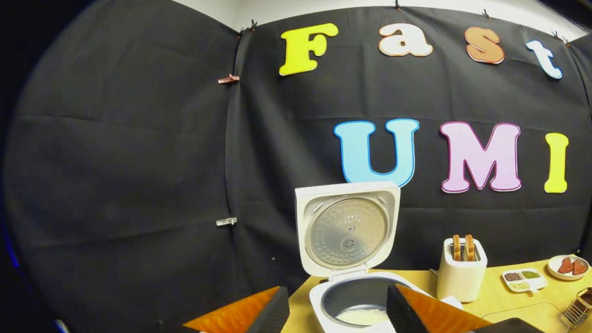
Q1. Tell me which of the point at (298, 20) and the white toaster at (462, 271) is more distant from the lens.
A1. The point at (298, 20).

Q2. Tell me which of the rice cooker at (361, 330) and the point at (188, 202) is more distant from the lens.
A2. The point at (188, 202).

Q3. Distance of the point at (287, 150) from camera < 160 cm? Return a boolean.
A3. True

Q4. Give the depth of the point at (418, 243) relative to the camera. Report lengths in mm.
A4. Approximately 715 mm.

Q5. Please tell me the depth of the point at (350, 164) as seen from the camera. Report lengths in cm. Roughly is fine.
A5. Approximately 84 cm.

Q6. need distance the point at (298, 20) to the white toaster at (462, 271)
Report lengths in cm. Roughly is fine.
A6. Approximately 140 cm.

